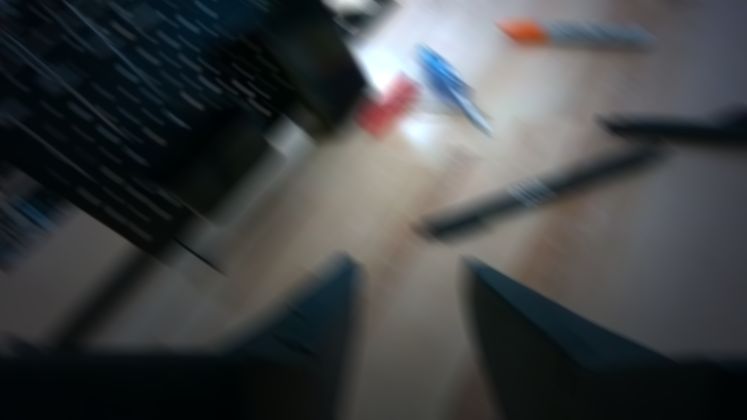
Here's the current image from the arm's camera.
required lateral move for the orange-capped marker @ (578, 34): Right.
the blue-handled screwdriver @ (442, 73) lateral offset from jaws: 4.9 cm to the right.
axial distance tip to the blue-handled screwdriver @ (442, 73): 27.5 cm.
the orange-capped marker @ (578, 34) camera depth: 30.2 cm.
